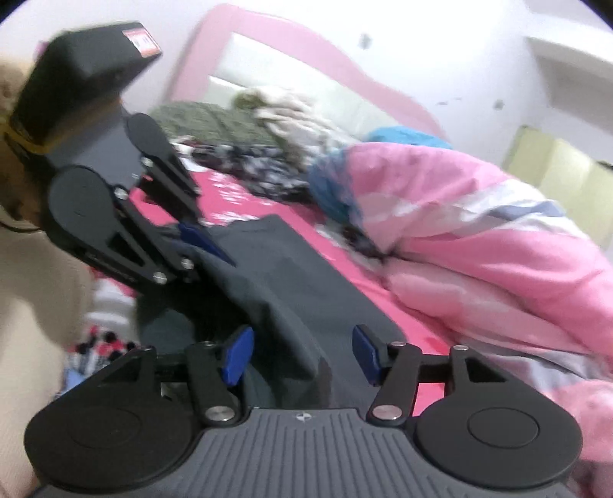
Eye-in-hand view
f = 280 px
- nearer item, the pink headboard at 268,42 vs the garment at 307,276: The garment.
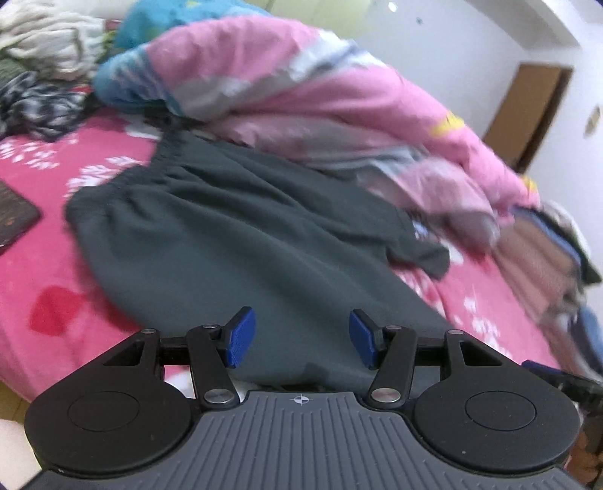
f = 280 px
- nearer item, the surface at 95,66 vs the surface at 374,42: The surface at 95,66.
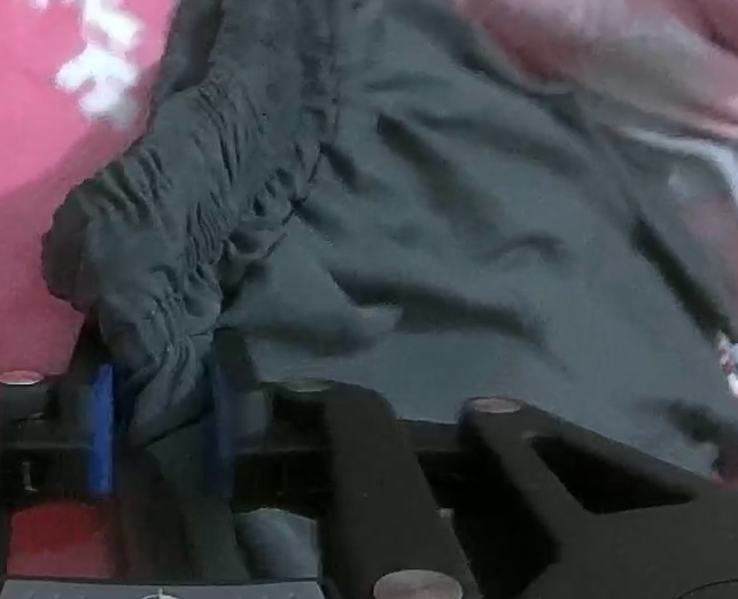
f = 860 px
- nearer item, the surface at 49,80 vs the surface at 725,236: The surface at 49,80.
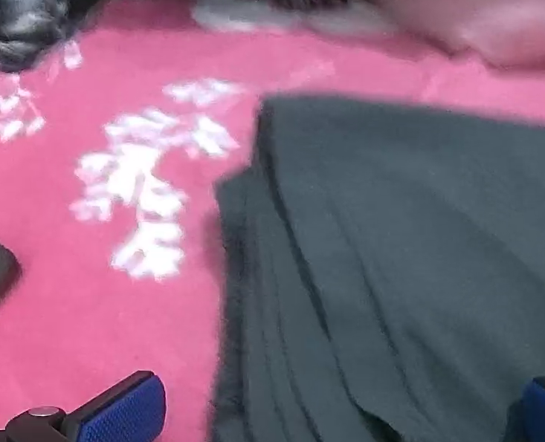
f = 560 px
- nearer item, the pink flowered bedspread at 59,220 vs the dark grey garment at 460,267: The dark grey garment.
